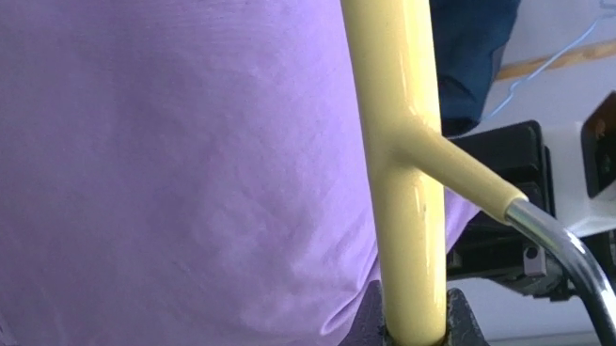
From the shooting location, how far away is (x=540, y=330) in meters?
0.939

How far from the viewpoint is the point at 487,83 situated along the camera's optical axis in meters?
0.734

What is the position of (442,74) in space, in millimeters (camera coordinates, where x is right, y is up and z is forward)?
(162, 118, 725)

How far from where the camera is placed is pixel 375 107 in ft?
0.290

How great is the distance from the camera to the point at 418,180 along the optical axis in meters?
0.092

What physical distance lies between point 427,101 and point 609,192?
214mm

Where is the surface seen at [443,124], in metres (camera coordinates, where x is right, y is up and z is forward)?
(0.161, 0.058, 0.715)

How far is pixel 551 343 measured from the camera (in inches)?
36.27

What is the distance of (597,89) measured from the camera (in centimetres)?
86.4

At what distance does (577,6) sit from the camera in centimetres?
85.7

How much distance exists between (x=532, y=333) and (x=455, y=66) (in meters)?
0.489

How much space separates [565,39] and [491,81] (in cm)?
21.2

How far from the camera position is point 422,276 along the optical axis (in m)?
0.098

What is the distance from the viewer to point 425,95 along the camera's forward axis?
89mm

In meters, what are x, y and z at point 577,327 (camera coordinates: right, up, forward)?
(0.432, -0.248, 0.908)

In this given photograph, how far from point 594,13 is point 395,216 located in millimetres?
882

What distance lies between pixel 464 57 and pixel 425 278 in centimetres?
67.8
